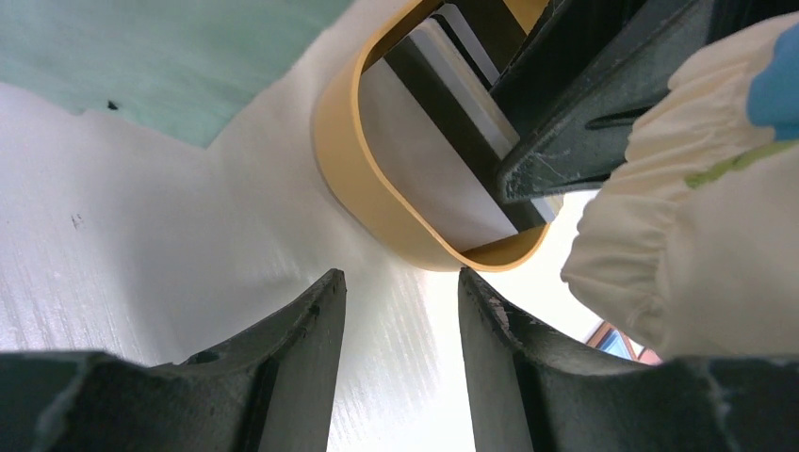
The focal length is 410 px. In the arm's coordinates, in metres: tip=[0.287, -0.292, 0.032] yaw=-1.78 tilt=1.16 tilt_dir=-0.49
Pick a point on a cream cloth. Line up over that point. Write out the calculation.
Cream cloth: pixel (678, 235)
Going straight down, the gripper lands at: (400, 278)
Gap right in the image ≈ 0.005 m
Gap up in the image ≈ 0.002 m
Image right, in the arm's axes = (cos(yaw), sin(yaw)) = (cos(-1.78), sin(-1.78)) = (-0.208, -0.978)
Image up, in the arm's axes = (-sin(yaw), cos(yaw)) = (0.978, -0.208)
Move = gap right · image right + gap up · image up = 0.005 · (-0.208, -0.978) + 0.002 · (0.978, -0.208) = (0.001, -0.005) m
Goal = tip + move = (0.287, -0.292) + (0.001, -0.005) = (0.288, -0.297) m
Distance to move = √(0.001² + (-0.005)²) = 0.005 m
Already lined up (within 0.02 m)? 0.005 < 0.02, so yes
